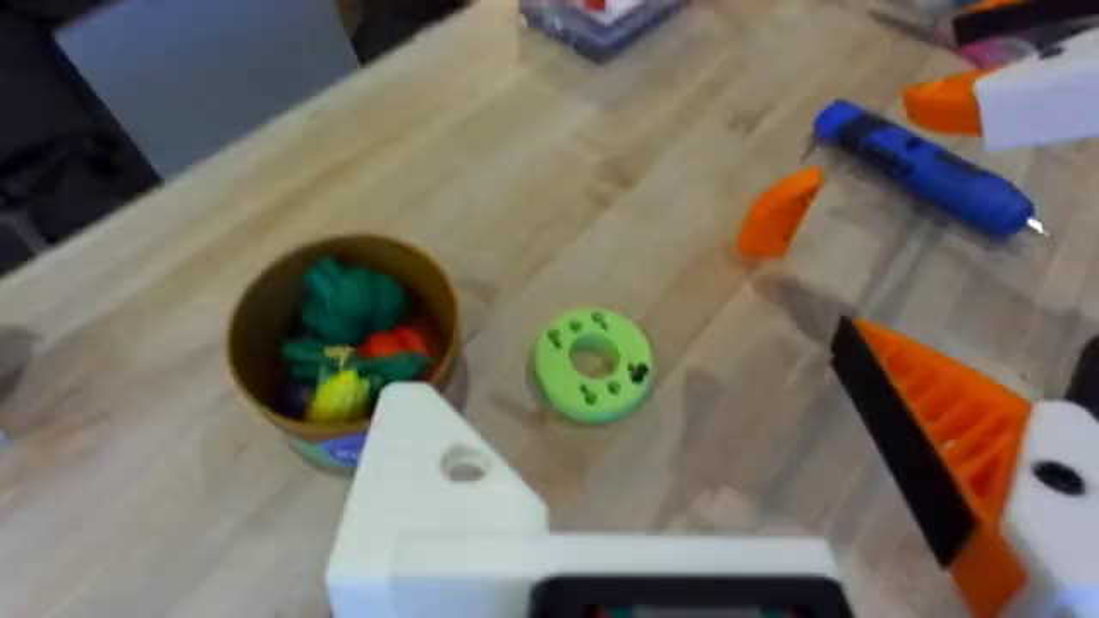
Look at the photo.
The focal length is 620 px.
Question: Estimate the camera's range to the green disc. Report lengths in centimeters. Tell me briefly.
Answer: Relative to the camera, the green disc sits at a depth of 45.2 centimetres.

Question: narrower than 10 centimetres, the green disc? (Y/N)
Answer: Y

